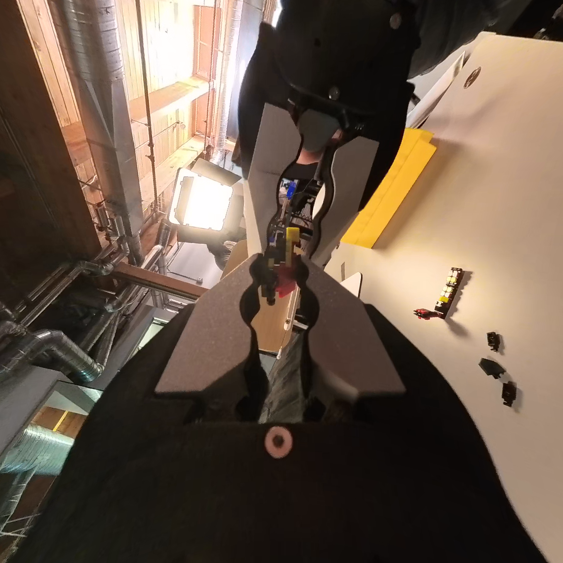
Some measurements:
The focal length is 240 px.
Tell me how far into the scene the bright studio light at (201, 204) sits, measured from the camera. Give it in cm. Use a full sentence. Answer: In this image, the depth of the bright studio light at (201, 204) is roughly 97.6 cm.
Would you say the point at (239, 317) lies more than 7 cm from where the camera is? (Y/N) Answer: Y
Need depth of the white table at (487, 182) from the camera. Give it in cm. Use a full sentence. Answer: The z-distance from the camera to the white table at (487, 182) is 36.4 cm.
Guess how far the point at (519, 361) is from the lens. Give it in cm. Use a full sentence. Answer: The point at (519, 361) has a depth from the camera of 25.0 cm.
